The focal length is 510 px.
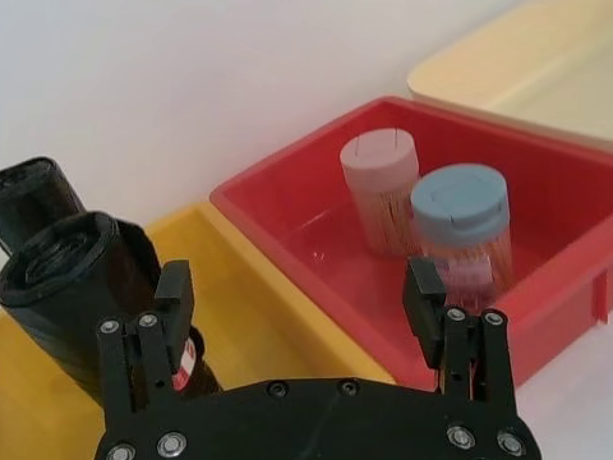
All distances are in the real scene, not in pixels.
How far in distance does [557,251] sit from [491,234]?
8.6 cm

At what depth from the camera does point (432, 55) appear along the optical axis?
0.448 m

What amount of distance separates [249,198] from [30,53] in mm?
181

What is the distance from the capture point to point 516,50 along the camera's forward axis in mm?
488

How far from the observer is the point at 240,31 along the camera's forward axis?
0.393 m

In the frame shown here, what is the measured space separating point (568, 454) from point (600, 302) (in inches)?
3.10

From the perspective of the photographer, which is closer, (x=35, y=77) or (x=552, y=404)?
(x=552, y=404)

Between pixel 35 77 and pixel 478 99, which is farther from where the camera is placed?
pixel 478 99

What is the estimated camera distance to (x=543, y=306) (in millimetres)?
208

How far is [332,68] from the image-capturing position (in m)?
0.446

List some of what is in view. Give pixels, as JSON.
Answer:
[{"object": "red-and-white label", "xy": [183, 364]}]

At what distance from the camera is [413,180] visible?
0.322 m

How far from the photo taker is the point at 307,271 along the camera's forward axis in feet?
0.859

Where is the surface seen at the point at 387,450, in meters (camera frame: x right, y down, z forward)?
(0.017, 0.045, 0.105)

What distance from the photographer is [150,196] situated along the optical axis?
403 millimetres

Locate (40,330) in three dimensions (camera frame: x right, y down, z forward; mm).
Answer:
(-93, 35, 174)

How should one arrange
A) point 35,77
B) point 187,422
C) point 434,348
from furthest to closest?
point 35,77 → point 434,348 → point 187,422

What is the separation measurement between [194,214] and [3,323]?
0.144m
